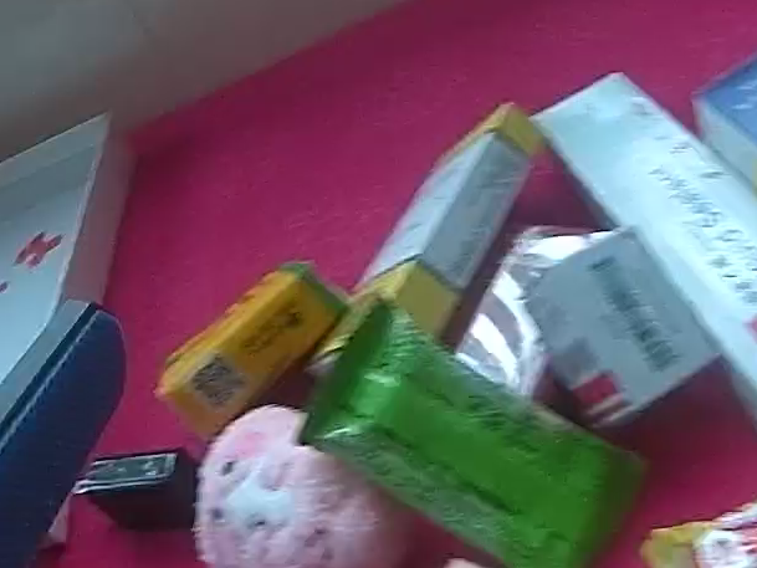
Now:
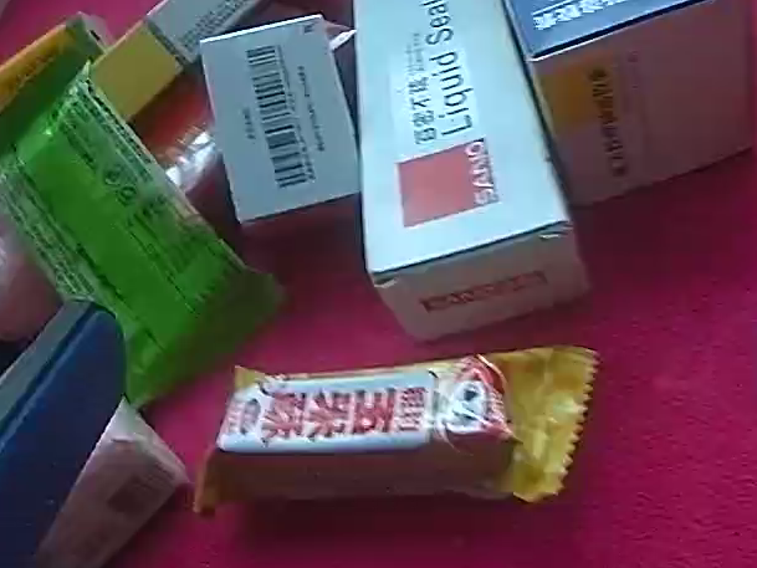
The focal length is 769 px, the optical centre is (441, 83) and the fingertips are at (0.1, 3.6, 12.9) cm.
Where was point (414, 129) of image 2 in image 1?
[740, 296]
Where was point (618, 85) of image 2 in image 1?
out of view
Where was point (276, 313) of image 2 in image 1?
[645, 483]
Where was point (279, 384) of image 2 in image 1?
[728, 522]
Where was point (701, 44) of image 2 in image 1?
out of view
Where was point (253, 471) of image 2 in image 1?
out of view
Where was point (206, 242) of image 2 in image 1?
[582, 440]
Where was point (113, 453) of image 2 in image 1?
out of view
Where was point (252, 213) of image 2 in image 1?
[639, 400]
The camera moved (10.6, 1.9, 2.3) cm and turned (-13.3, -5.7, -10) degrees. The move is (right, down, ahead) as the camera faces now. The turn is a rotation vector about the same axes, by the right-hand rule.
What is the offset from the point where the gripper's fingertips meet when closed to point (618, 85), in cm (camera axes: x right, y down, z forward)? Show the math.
In image 1: out of view, so can't triangulate
Depth by eye ≈ 16.4 cm
Right of the camera = (x − centre x) × depth ÷ focal length = (618 − 441) × 16.4 ÷ 769 = 3.8 cm
Down from the camera = (y − centre y) × depth ÷ focal length = (85 − 83) × 16.4 ÷ 769 = 0.0 cm
From the fingertips = (right, down, depth) − fingertips = (3.8, 0.0, 16.4) − (0.1, 3.6, 12.9) = (3.7, -3.6, 3.5) cm
Between the fingers? no
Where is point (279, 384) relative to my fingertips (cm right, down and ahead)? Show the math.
In image 1: (728, 522)
Lens distortion: too large to triangulate
Depth by eye ≈ 15.0 cm
Right of the camera ≈ -3.4 cm
Down from the camera ≈ 6.3 cm
From the fingertips = (right, down, depth) − fingertips = (-3.4, 6.3, 15.0) − (0.1, 3.6, 12.9) = (-3.5, 2.7, 2.1) cm
Between the fingers? no
